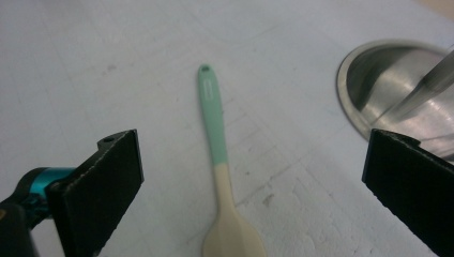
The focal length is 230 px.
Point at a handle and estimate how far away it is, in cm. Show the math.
Location: (209, 88)
Opposite edges: (204, 115), (222, 113)
Size in the image = √((222 - 204)² + (115 - 113)²) = 18 px
Real size ≈ 1.6 cm
Depth = focal length × real size / size in the image = 230 × 1.6 / 18 = 20.4 cm
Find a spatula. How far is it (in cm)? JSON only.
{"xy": [232, 240], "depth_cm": 15.4}
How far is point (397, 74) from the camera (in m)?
0.215
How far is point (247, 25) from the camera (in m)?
0.263
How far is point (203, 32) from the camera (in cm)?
25.8
